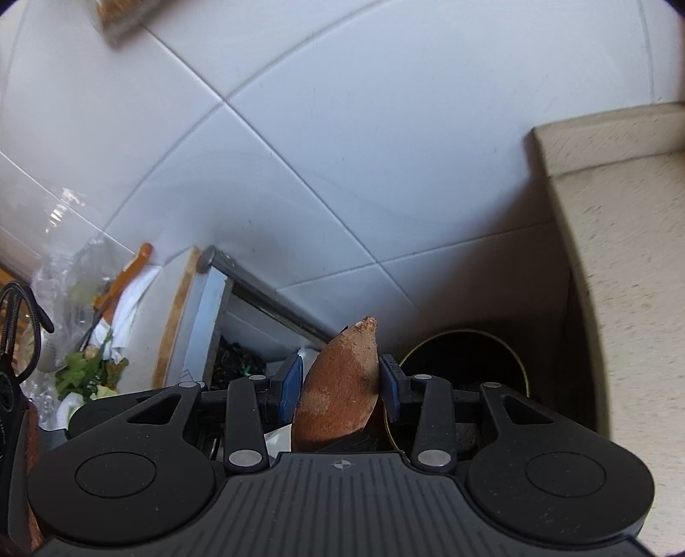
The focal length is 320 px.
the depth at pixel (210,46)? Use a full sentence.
By my estimate, pixel (210,46) is 16.4 centimetres from the camera.
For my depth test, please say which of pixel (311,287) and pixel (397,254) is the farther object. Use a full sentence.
Seen from the camera, of pixel (311,287) and pixel (397,254) the further one is pixel (311,287).
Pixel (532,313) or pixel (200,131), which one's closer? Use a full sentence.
Comparing pixel (200,131) with pixel (532,313), the nearer to the camera is pixel (200,131).
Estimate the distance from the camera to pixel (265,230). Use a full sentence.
The estimated depth of pixel (265,230) from the camera is 34.7 centimetres.
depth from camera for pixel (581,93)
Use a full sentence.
The distance from the camera to pixel (581,93) is 15.2 centimetres.
